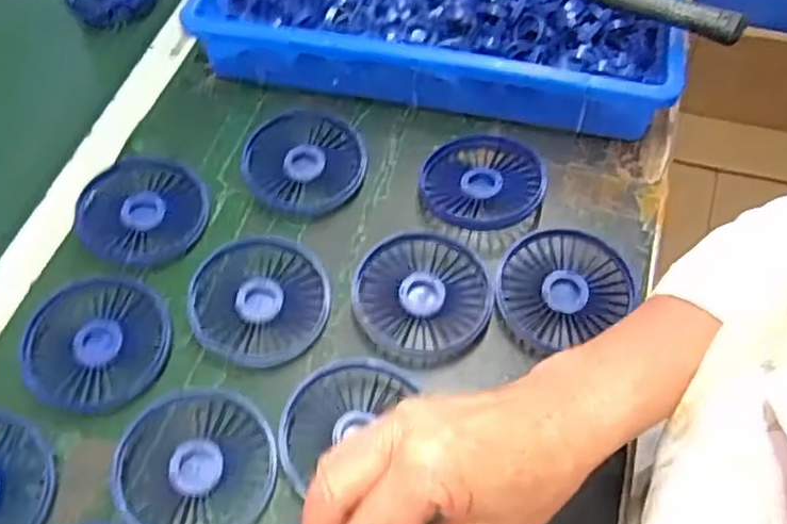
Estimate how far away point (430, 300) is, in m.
0.473
